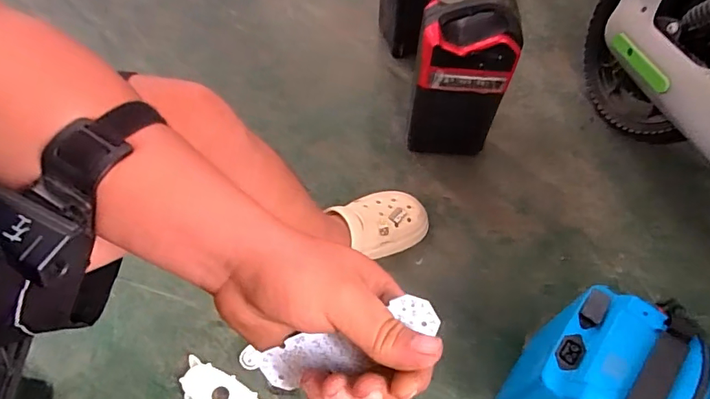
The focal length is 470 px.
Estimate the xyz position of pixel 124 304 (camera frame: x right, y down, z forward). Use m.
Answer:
(-0.382, 0.173, 0.815)

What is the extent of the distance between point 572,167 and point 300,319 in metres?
0.851

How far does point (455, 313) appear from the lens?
0.794m

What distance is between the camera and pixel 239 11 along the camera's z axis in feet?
3.864

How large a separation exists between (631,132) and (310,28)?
787 millimetres

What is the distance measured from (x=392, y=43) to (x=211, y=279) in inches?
37.63

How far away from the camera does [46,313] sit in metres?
0.417

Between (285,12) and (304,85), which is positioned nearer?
(304,85)

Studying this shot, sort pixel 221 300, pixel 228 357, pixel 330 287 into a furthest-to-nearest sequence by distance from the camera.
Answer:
pixel 228 357 → pixel 221 300 → pixel 330 287

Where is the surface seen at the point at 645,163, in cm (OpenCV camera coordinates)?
(60.1, -7.4, 93.2)

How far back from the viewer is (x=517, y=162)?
0.948 meters

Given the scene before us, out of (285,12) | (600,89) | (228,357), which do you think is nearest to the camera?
(228,357)

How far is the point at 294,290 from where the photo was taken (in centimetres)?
23.9

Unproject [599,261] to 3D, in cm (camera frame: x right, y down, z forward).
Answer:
(45.3, 11.4, 84.4)

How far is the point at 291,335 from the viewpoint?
0.275m

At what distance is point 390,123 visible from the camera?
99.1cm

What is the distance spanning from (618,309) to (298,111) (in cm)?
74.1

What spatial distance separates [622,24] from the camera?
81.7 centimetres

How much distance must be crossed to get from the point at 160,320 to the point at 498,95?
67.8 cm

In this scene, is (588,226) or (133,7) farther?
(133,7)

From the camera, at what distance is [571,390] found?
0.506 metres

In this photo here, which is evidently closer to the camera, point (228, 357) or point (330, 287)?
point (330, 287)

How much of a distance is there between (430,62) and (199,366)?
0.595 m
